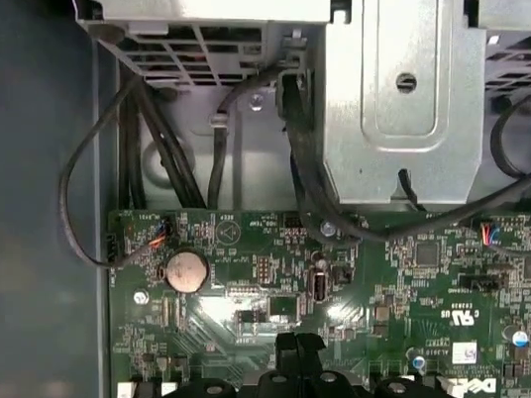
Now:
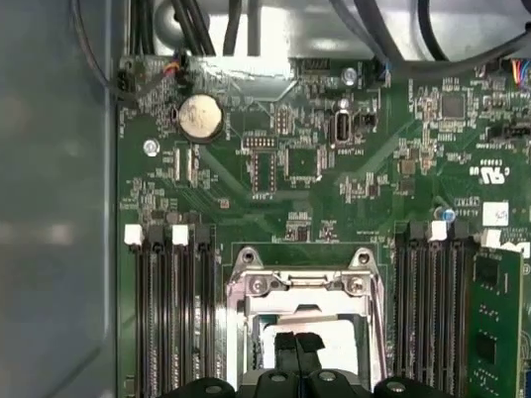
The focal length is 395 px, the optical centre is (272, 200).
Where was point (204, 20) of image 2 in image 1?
[189, 163]
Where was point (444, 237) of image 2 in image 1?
hidden
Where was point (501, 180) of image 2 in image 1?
[471, 322]
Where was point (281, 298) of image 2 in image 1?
out of view
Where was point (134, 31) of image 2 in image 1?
[122, 175]
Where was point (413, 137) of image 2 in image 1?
[388, 283]
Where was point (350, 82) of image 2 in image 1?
[329, 234]
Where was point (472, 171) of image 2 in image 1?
[443, 314]
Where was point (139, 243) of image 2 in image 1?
[130, 396]
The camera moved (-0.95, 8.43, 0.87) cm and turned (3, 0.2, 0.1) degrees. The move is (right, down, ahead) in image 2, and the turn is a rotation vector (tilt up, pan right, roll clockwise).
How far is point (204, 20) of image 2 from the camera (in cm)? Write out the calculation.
Same point in image 1: (189, 163)
Lens distortion: small
Without the rotation = (189, 163) rotated by (-3, -0.2, -0.1) degrees = (188, 184)
Parallax in y = 184 − 20 = 164 px
Pixels from centre = 184 − 200 = -16 px
Depth = (focal length × move down − pixels from centre × move ahead) ÷ parallax = (395 × 8.43 − (-16) × 0.87) ÷ 164 = (3329.85 − (-13.92)) ÷ 164 = 3343.77 ÷ 164 = 20.4 cm
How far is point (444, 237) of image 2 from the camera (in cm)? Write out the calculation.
Same point in image 1: hidden, so can't triangulate
Depth ≈ 17.4 cm
